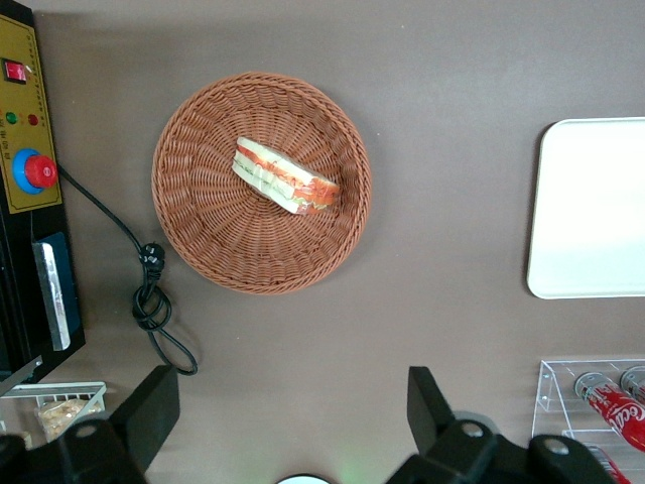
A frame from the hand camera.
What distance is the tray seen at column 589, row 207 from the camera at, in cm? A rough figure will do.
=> About 57cm.
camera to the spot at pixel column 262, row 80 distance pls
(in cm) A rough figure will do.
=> The camera is 48cm from the spot at pixel column 262, row 80.
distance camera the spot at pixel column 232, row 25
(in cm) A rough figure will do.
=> Around 52cm.
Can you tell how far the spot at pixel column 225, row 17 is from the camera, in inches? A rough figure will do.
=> Estimated at 20in.
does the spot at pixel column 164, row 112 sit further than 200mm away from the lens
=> Yes
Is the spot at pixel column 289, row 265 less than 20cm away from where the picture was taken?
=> No
